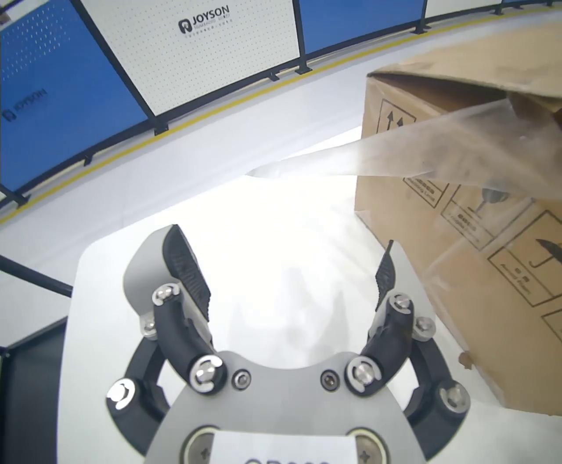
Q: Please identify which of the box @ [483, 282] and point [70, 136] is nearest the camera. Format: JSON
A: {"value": "box @ [483, 282]"}
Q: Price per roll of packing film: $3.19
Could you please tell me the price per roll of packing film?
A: The packing film costs $3.19 per roll.
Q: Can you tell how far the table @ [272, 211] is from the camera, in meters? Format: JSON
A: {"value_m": 0.31}
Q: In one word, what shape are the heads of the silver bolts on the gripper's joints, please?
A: Round
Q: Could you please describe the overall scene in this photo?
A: A two-fingered gripper is held open over a white surface, with an open cardboard box on the right that has clear plastic sticking out of it. Behind them, blue and white panels in dark frames stand along a pale floor marked with a yellow line.
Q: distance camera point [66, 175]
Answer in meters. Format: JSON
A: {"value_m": 1.83}
